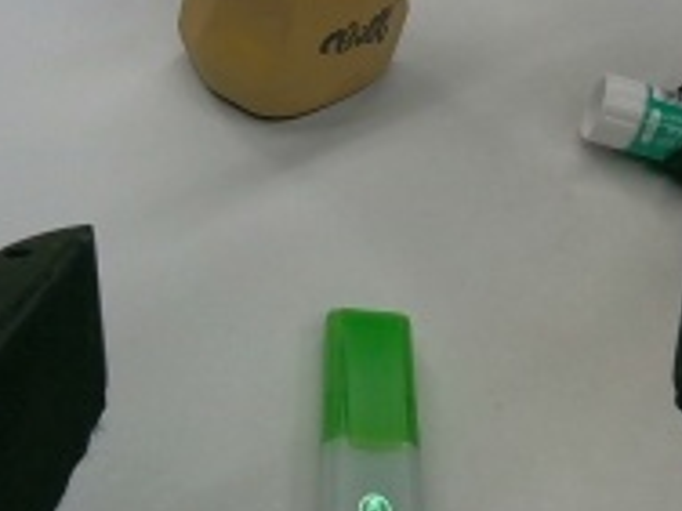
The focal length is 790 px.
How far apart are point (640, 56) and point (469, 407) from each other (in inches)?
7.97

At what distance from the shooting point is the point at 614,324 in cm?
24.3

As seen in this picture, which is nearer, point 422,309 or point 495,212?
point 422,309

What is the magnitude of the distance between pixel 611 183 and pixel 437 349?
10.5 cm

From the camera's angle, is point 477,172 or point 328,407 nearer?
point 328,407

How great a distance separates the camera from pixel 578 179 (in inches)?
11.16

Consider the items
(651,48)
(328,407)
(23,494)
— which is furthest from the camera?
(651,48)

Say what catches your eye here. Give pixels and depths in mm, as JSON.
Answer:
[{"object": "highlighter", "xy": [371, 494], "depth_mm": 184}]

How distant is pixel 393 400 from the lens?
200 millimetres

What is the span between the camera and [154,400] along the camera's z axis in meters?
0.20

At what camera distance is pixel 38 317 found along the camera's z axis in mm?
80

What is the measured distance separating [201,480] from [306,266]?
0.07 meters

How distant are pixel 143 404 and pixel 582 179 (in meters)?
0.17

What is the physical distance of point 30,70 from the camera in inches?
11.12

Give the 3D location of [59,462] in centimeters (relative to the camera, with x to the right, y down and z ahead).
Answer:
(-3.0, 2.2, 8.6)

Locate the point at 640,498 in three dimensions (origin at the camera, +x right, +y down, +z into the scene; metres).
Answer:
(0.077, 0.062, 0.207)

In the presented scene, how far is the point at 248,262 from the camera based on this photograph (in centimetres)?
23.9

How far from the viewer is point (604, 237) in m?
0.27
